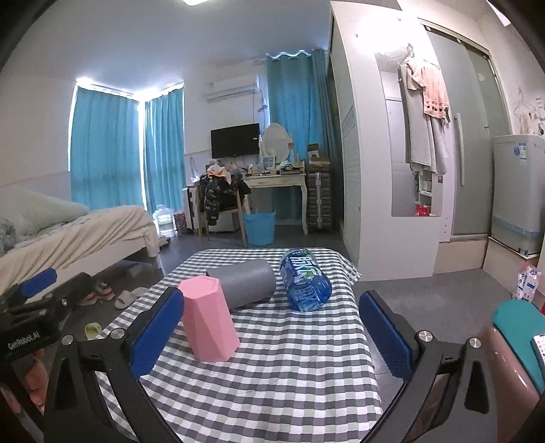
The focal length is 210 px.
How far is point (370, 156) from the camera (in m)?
1.085
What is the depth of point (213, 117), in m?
2.773
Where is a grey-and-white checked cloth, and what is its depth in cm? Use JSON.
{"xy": [299, 379], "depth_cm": 18.1}
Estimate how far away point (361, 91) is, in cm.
98.5
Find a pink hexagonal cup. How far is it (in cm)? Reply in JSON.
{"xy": [207, 320], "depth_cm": 20.0}
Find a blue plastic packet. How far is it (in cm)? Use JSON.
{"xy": [307, 285], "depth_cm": 28.9}
